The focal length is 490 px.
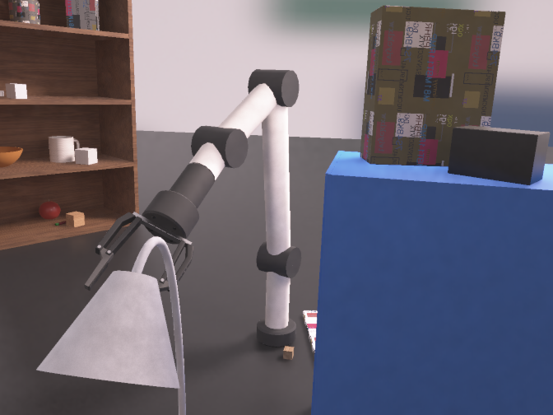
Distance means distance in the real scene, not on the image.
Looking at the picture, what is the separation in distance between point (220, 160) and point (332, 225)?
0.299 metres

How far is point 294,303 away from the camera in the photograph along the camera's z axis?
49.56 inches

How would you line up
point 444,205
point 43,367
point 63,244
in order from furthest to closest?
point 63,244, point 444,205, point 43,367

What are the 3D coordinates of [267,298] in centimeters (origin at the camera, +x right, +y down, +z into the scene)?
(-1.9, 19.4, 105.1)

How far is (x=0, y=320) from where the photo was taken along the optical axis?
1.125 m

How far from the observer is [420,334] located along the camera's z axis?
1.918ft

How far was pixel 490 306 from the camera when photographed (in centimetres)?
56.0

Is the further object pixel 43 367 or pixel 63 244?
pixel 63 244

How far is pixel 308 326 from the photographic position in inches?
43.87

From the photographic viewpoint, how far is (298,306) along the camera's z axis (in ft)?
4.071

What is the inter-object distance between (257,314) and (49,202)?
42.09 inches

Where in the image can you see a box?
(427, 81)

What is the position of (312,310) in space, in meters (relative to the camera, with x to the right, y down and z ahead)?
(0.088, 0.251, 1.192)

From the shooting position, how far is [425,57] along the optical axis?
61.4 cm

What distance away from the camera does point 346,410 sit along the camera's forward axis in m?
0.628

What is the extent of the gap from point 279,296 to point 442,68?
0.588m

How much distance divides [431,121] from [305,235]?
48.05 inches

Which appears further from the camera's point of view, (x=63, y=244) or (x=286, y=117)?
(x=63, y=244)
